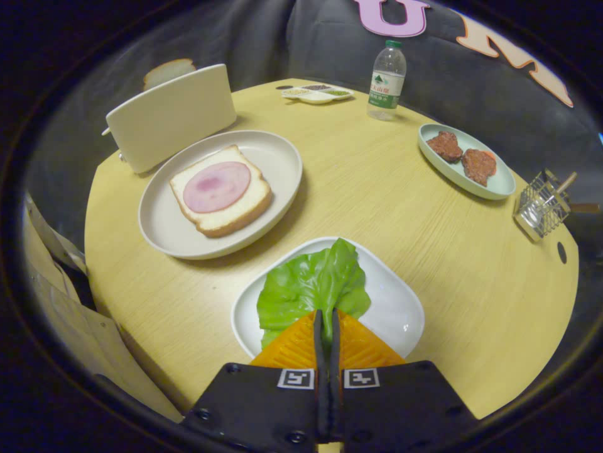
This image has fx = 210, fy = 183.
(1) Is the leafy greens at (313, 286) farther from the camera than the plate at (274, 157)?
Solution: No
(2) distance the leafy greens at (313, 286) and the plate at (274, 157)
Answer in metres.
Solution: Approximately 0.194 m
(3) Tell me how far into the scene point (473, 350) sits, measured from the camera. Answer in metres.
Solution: Approximately 0.115 m
